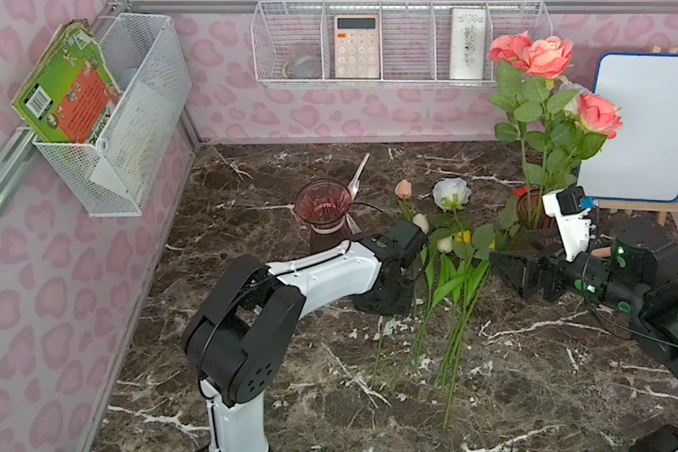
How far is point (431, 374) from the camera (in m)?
0.863
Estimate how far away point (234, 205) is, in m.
1.111
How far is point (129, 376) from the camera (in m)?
0.871
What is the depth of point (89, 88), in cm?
77.3
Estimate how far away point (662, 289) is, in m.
0.556
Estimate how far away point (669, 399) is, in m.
0.836
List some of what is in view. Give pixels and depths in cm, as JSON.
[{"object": "blue framed whiteboard", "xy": [663, 101], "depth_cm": 90.3}, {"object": "white remote control", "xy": [468, 34], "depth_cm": 93.8}, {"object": "pink calculator", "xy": [356, 37], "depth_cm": 95.5}, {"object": "round metal tin", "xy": [303, 67], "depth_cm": 95.0}, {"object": "green red book", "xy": [67, 92], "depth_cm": 72.7}, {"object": "white mesh side basket", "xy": [115, 175], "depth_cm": 73.5}]
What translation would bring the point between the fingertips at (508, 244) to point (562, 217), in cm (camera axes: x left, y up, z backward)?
-5.2, 4.7, 8.7
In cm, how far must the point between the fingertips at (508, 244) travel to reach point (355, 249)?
22.9
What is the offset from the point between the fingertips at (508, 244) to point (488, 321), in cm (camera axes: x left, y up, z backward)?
-0.6, -17.1, -19.9
